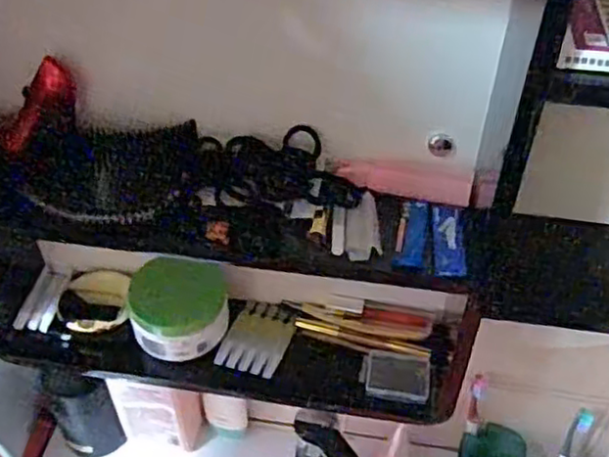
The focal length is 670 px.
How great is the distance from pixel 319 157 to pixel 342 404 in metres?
0.24

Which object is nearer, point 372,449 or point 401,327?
point 401,327

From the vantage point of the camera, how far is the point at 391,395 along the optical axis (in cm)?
63.0

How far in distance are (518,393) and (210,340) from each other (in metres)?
0.40

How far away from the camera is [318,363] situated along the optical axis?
25.86 inches

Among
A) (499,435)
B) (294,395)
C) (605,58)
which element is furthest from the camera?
(499,435)

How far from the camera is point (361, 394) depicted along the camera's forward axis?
2.074 ft

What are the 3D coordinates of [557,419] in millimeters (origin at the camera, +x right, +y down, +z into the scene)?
(303, 229, 798)

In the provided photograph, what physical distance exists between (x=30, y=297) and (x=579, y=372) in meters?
0.62

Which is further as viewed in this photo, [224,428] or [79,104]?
[224,428]

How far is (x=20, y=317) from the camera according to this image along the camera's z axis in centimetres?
69.7

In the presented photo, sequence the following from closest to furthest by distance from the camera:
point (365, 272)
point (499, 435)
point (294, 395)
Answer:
point (365, 272) < point (294, 395) < point (499, 435)

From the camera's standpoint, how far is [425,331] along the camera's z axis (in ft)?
2.19

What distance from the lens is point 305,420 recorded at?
0.75 m

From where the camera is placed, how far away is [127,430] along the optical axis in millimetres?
872

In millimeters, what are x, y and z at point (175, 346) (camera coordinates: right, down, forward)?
(-122, 112, 639)

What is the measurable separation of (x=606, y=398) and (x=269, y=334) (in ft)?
1.34

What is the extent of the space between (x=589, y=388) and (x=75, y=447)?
0.64m

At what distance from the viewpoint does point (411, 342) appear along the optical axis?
2.185 feet

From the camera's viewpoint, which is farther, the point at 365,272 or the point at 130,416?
the point at 130,416

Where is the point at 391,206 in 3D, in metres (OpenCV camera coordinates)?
(0.070, -0.017, 0.536)

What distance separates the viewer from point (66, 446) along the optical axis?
0.88 meters
